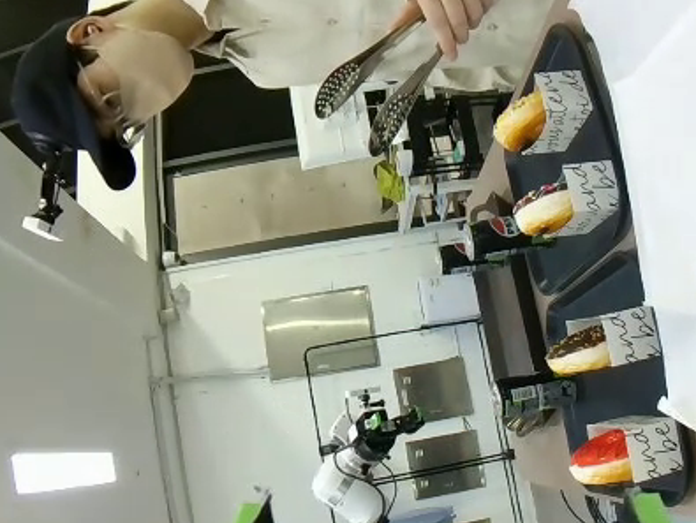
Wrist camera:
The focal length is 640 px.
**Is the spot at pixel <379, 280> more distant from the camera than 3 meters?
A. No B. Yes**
B

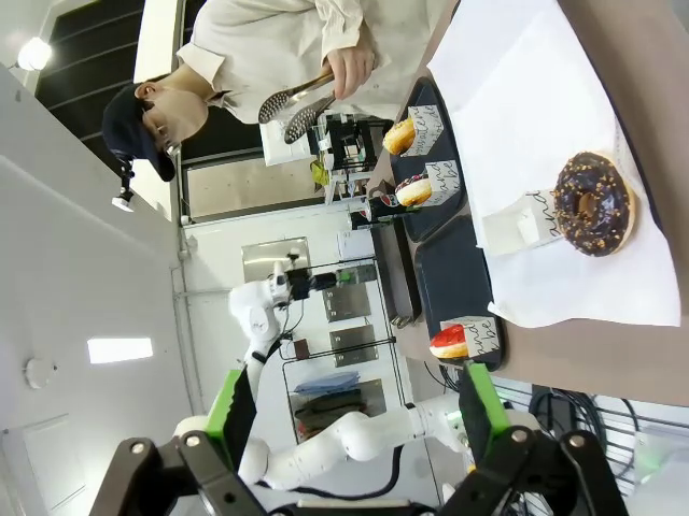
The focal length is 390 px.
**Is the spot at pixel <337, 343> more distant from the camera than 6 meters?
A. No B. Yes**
A

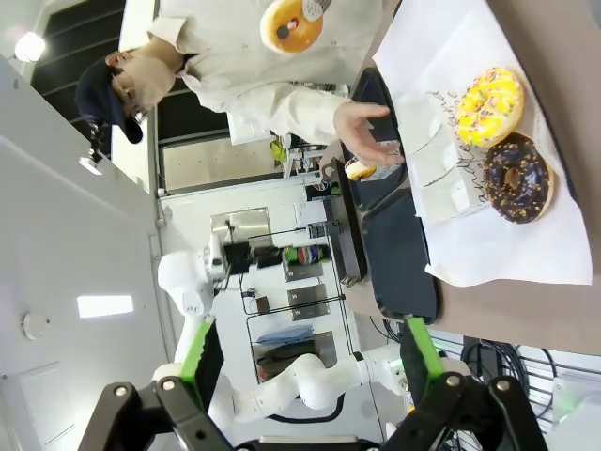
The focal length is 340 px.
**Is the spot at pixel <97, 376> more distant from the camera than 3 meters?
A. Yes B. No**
B

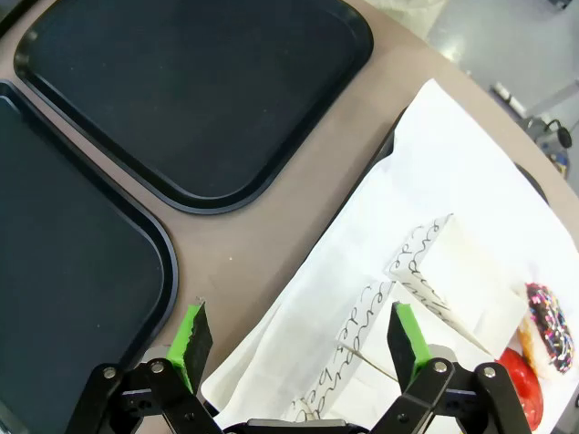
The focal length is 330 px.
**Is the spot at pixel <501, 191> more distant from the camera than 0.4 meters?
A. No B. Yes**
A

